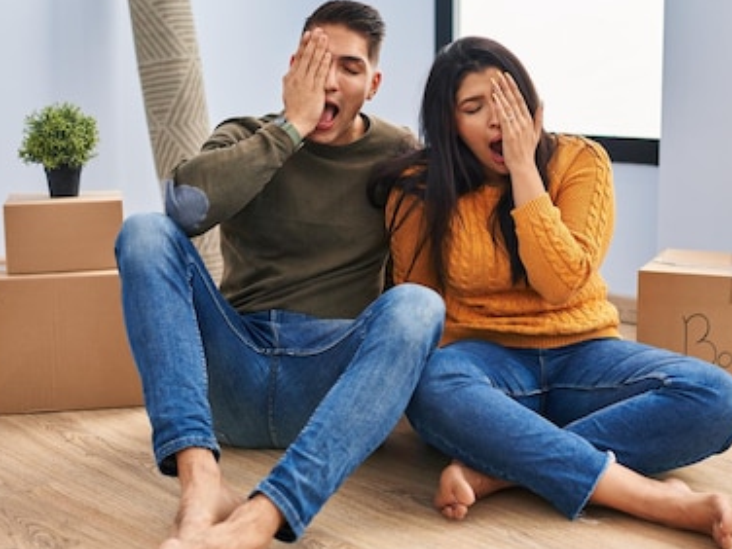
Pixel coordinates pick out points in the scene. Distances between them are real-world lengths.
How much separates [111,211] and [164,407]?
31.7 inches

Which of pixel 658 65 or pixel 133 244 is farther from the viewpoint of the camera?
pixel 658 65

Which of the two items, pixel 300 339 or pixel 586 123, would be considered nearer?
pixel 300 339

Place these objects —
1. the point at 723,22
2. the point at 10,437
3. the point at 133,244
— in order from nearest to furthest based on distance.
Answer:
the point at 133,244
the point at 10,437
the point at 723,22

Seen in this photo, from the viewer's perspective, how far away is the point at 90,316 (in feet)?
7.22

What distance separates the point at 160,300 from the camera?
160cm

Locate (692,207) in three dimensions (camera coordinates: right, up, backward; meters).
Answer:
(0.79, 0.16, -2.63)

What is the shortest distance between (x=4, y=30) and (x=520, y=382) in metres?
1.74

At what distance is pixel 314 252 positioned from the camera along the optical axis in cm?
186

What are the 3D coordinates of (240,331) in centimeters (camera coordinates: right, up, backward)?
(-20, -9, -175)

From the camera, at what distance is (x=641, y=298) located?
2250 mm

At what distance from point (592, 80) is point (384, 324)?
1758mm

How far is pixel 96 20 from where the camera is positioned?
117 inches

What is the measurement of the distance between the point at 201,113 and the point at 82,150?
0.78 meters

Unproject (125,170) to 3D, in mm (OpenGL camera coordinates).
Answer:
(-672, 292, -3090)

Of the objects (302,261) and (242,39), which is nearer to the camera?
(302,261)

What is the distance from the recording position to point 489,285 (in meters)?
1.79

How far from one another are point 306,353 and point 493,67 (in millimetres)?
545

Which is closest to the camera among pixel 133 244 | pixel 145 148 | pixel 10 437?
pixel 133 244

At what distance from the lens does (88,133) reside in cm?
227

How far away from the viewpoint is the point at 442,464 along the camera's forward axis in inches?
74.2

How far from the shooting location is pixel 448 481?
163 cm

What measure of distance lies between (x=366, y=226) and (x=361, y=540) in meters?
0.55
